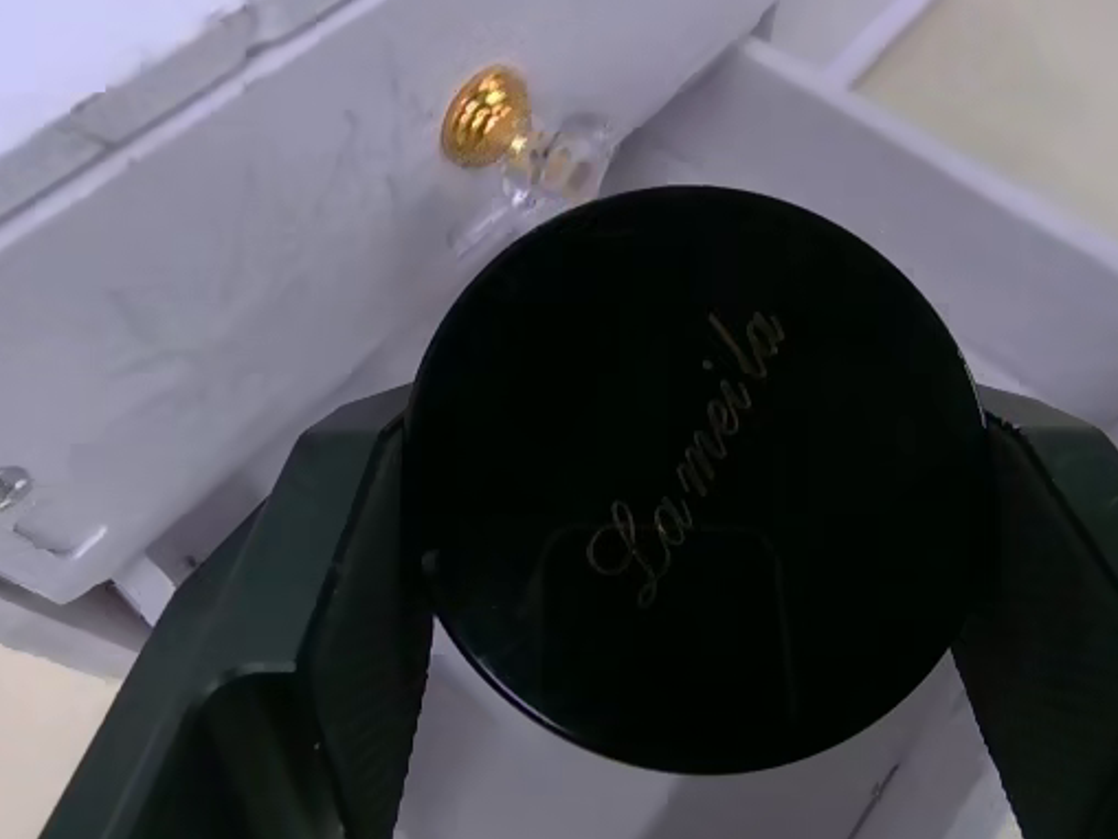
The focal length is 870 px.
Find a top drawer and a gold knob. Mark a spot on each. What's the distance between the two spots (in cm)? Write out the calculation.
Top drawer: pixel (141, 326), depth: about 9.1 cm
Gold knob: pixel (488, 128), depth: about 11.4 cm
Gap across the image: about 4.3 cm
Depth gap = 11.4 - 9.1 = 2.3 cm
Straight-line distance = sqrt(gap across the image^2 + depth gap^2) = sqrt(4.3^2 + 2.3^2) = 4.9 cm
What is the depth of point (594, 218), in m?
0.078
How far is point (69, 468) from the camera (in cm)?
9.5
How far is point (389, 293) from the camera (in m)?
0.119
